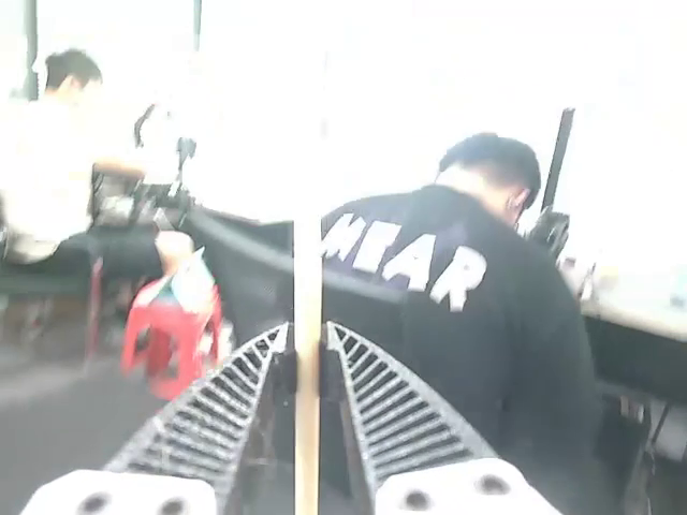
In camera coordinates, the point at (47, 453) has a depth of 20.3 in.
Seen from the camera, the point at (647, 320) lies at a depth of 51.9 in.
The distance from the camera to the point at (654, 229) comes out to 62.2 in.
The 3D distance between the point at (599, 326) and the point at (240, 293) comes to 45.9 in.
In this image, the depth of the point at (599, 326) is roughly 57.2 in.
